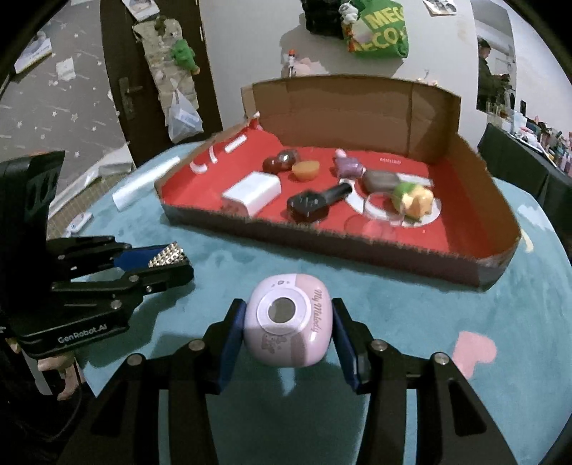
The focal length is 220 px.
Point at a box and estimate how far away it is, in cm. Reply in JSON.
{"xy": [396, 125], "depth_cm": 28.2}
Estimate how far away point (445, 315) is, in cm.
13.1
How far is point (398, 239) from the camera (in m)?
0.190
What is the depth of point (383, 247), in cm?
14.3
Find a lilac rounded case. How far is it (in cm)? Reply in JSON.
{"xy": [289, 309], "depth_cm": 9.9}
